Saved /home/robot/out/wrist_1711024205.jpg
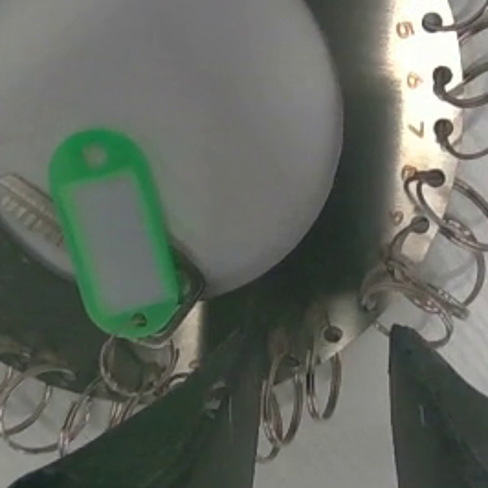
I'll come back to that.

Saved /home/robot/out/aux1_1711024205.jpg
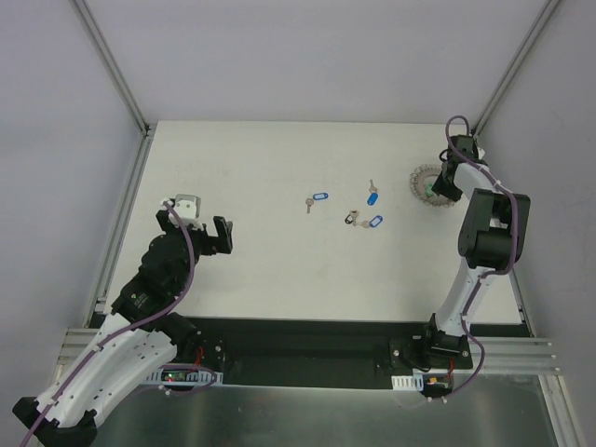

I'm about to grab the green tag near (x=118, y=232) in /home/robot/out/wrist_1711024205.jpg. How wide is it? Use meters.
0.023
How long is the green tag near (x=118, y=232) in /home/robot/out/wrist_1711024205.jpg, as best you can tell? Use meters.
0.050
